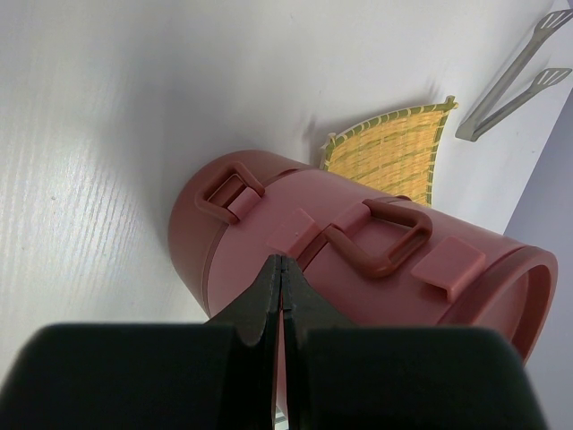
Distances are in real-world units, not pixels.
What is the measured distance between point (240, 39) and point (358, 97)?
14.9 centimetres

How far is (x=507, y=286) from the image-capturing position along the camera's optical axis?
12.4cm

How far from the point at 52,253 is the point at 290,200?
18.1 centimetres

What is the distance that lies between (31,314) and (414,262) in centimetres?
27.0

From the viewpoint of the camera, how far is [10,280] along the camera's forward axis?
0.237 meters

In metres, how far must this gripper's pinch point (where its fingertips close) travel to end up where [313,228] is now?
0.027

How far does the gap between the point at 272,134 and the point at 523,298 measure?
0.231 metres

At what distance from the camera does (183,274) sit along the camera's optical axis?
27.2 cm

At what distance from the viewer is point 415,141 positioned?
0.444 m

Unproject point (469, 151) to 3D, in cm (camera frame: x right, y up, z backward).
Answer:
(29.0, 10.6, -55.4)

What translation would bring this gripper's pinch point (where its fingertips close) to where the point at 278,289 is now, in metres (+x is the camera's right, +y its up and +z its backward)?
(-0.001, -0.002, 0.045)

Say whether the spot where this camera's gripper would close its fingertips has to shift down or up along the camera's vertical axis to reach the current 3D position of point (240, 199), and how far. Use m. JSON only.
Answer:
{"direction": "up", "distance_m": 0.030}

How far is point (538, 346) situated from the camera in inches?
30.14

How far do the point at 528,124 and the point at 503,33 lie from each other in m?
0.234

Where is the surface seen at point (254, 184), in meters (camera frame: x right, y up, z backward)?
(-0.020, 0.020, -0.207)

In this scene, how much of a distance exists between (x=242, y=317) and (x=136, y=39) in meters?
0.227

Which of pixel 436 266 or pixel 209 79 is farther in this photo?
pixel 209 79

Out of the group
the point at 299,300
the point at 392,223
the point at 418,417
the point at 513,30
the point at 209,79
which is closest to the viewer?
the point at 418,417

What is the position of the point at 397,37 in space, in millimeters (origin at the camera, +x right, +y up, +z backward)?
(119, 195, -374)

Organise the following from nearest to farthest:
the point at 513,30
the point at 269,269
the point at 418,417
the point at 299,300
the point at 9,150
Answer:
the point at 418,417, the point at 299,300, the point at 269,269, the point at 9,150, the point at 513,30

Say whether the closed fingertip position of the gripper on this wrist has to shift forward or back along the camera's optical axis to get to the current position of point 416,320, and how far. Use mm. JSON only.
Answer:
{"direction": "back", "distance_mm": 27}

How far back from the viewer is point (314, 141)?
355 mm

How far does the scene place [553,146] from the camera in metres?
0.791

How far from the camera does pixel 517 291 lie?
0.586 ft

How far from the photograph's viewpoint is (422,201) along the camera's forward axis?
503 millimetres

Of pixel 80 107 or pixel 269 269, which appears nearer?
pixel 269 269

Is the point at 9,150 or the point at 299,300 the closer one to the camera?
the point at 299,300
